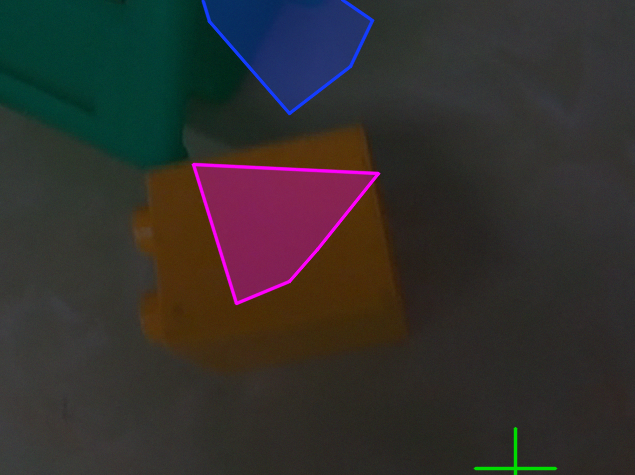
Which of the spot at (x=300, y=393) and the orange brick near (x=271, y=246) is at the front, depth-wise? The orange brick near (x=271, y=246)
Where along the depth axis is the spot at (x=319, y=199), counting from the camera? About 0.132 meters
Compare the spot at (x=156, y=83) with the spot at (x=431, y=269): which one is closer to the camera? The spot at (x=156, y=83)
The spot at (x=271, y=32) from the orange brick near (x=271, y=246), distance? About 0.068 meters
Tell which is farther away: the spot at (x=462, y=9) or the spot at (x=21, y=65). The spot at (x=462, y=9)
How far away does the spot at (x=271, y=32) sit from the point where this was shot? About 0.180 meters
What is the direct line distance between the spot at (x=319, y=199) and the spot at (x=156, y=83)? About 0.033 meters
